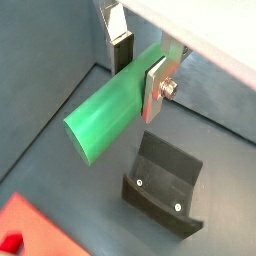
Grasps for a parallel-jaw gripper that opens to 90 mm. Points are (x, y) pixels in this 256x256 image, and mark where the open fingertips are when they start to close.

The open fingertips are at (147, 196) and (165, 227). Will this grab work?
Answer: No

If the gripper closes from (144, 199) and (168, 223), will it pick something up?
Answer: No

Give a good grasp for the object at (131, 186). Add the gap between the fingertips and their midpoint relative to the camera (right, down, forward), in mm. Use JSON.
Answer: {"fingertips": [[147, 225], [160, 197]], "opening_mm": 42, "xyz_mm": [48, 101, 258]}

